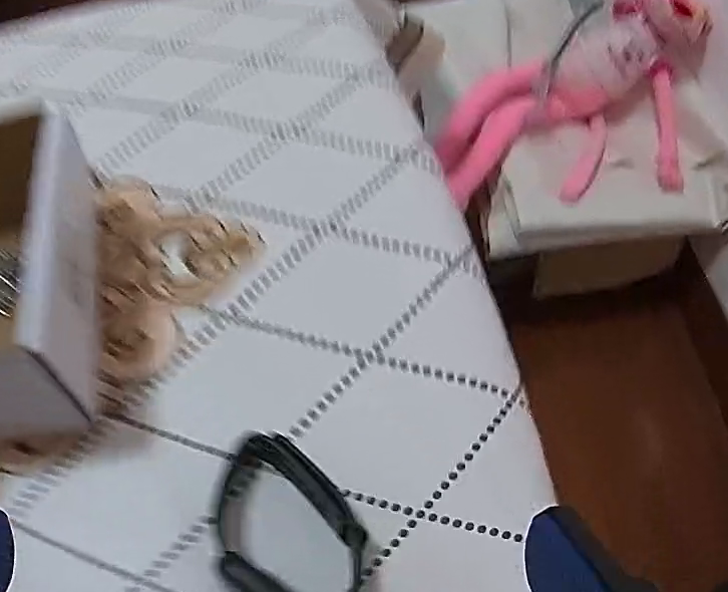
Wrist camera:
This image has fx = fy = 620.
| the black watch at (289, 535) range from camera | 212 mm. |
| dist the pink plush toy at (605, 73) to the black watch at (289, 535) | 660 mm. |
| camera-to-point at (123, 93) distance | 329 mm. |
| distance from camera to the pink plush toy at (605, 73) | 670 mm. |
